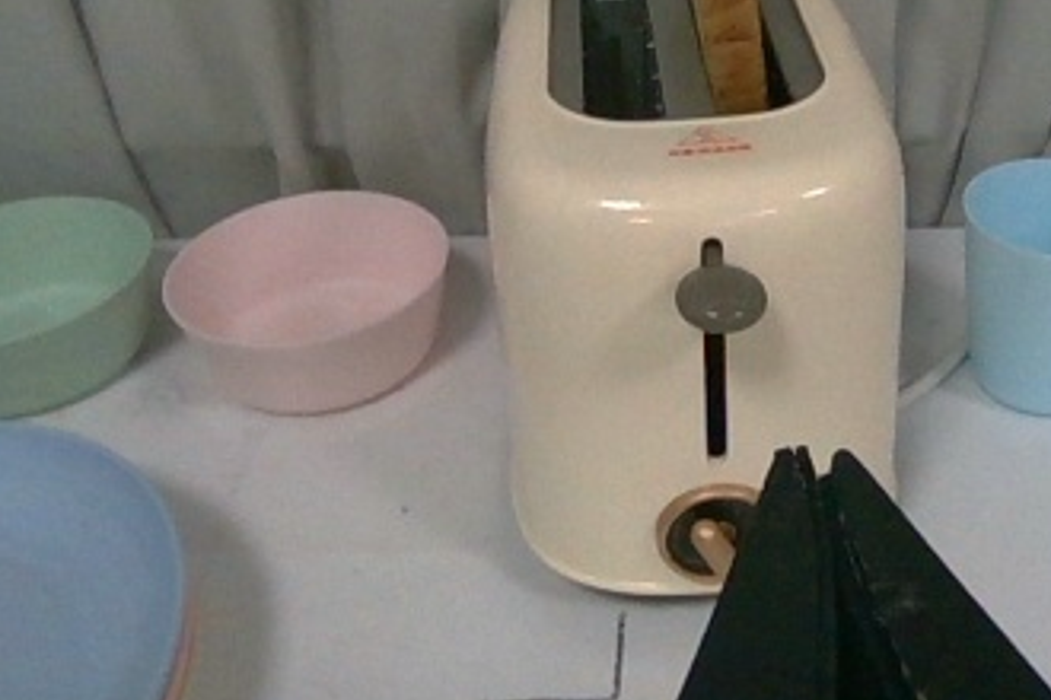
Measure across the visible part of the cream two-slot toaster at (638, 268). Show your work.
Physical size ≈ 12.3 cm
Edge pixels: (495, 268), (902, 268)
Size in the image = 902 - 495 = 407 px
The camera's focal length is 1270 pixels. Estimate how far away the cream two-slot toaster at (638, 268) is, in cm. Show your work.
Depth = focal length × physical size / size in the image = 1270 × 12.3 / 407 = 38.4 cm
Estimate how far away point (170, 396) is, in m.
0.54
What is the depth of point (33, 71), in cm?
57.0
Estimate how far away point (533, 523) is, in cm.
42.9
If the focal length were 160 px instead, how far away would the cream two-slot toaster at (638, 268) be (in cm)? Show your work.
Depth = focal length × physical size / size in the image = 160 × 12.3 / 407 = 4.8 cm
